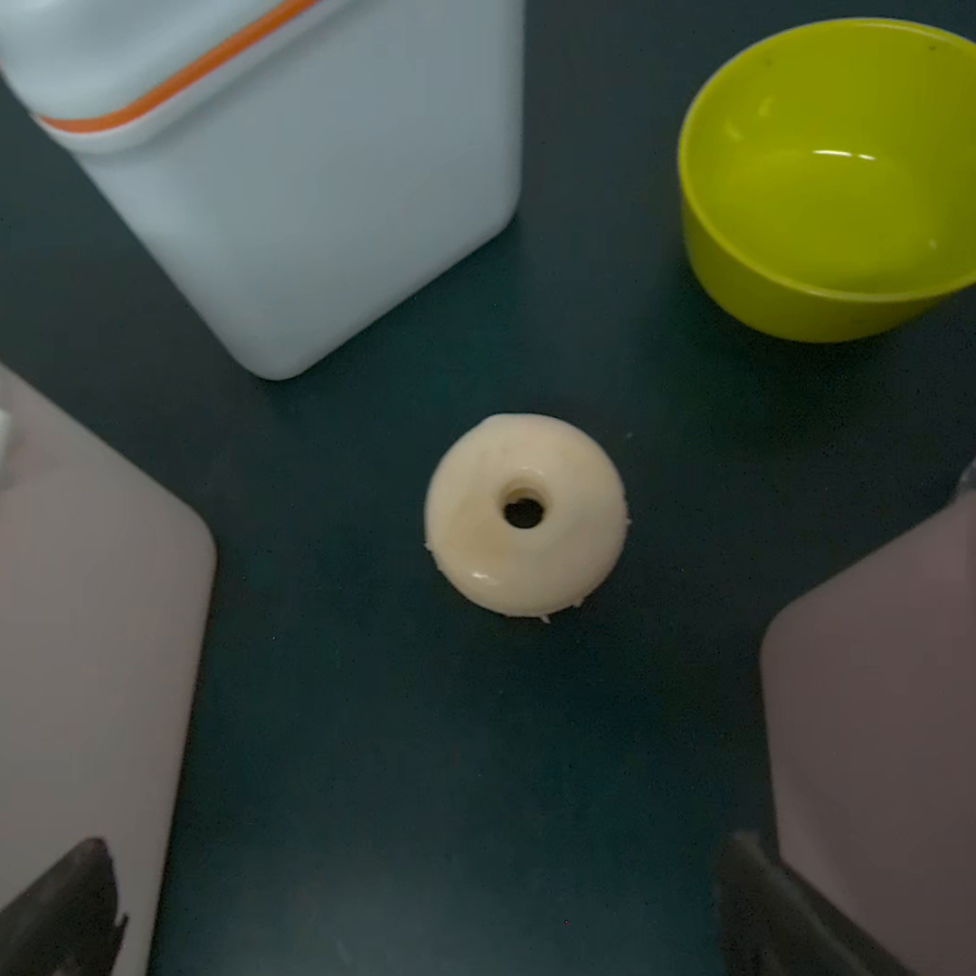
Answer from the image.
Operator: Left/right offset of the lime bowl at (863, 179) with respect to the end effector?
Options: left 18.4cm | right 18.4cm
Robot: right 18.4cm
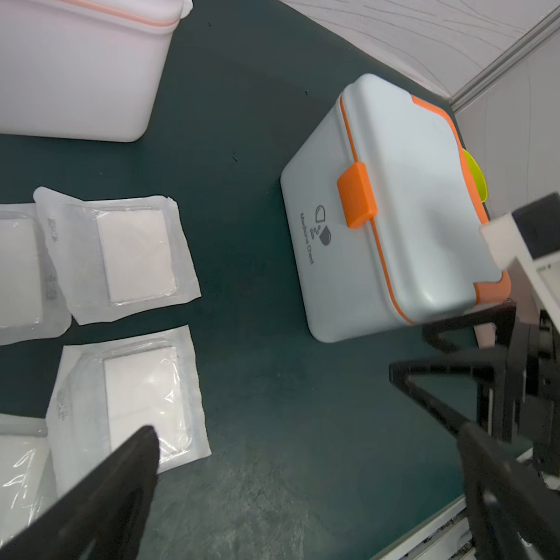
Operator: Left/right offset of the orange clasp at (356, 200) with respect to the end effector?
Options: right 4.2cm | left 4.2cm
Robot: right 4.2cm
